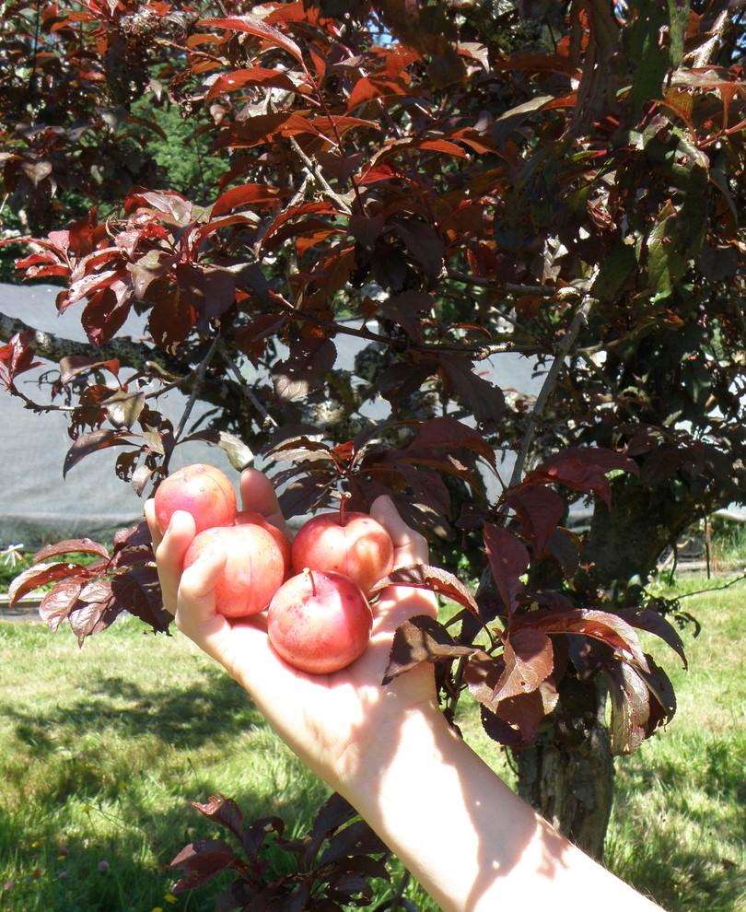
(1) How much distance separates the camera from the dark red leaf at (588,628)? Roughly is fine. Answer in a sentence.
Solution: The dark red leaf at (588,628) is at a depth of 58 centimeters.
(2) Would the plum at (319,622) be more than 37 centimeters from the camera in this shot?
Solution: yes
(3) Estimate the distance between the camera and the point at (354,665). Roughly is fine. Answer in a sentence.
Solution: From the lens, the point at (354,665) is about 65 centimeters away.
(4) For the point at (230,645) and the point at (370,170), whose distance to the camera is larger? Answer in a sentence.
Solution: Comparing the point at (230,645) with the point at (370,170), the object at greater depth is the point at (370,170).
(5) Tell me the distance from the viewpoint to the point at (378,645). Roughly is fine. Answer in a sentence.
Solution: From the viewpoint of this photo, the point at (378,645) is 66 centimeters away.
